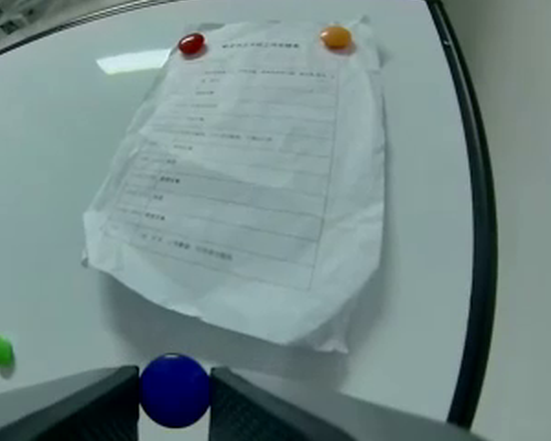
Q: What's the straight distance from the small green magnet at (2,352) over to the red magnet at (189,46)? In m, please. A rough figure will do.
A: 0.36 metres
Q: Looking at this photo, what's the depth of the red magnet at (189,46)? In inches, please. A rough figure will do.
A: 10 inches
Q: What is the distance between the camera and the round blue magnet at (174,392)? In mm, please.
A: 95 millimetres
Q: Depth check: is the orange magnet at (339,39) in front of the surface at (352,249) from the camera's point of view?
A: No
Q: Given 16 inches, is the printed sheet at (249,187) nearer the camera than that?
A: Yes
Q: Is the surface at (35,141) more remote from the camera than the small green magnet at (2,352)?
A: Yes
